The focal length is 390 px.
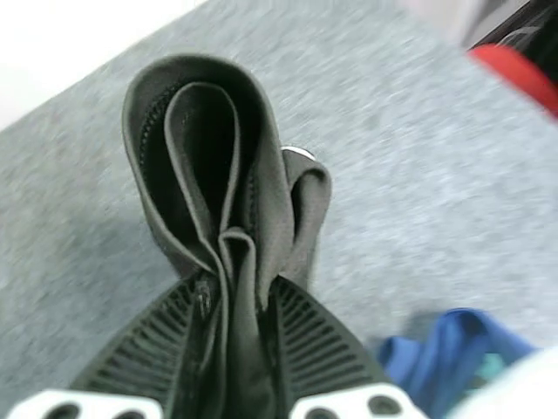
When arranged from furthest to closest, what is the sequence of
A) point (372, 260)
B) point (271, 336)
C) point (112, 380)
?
point (372, 260)
point (271, 336)
point (112, 380)

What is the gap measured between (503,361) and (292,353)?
241 millimetres

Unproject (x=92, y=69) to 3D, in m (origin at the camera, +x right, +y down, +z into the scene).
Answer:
(-0.189, -0.142, 0.415)

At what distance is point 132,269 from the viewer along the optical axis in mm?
314

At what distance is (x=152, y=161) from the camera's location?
0.422 feet

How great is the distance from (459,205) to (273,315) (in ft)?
0.839

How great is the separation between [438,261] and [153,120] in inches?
9.79

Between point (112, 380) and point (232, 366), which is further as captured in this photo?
point (232, 366)

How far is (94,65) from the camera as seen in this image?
41.5 cm

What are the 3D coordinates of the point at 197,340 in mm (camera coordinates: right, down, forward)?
(-19, 33, 99)

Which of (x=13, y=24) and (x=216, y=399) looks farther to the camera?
(x=13, y=24)

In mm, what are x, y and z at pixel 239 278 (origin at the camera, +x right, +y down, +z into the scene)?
(-10, 21, 114)

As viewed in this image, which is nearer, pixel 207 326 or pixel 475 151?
pixel 207 326

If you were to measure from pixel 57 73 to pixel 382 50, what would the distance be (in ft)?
1.050

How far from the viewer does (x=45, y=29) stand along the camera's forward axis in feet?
1.247

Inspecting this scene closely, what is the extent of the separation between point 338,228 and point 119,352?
245 millimetres

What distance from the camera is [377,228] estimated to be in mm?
313

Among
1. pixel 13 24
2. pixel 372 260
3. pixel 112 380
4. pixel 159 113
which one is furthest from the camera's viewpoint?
pixel 13 24

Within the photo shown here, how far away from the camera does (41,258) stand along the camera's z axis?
12.67 inches

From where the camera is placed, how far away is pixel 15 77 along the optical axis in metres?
0.381

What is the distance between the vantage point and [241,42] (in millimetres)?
390

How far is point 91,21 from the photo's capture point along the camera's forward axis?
1.306 ft
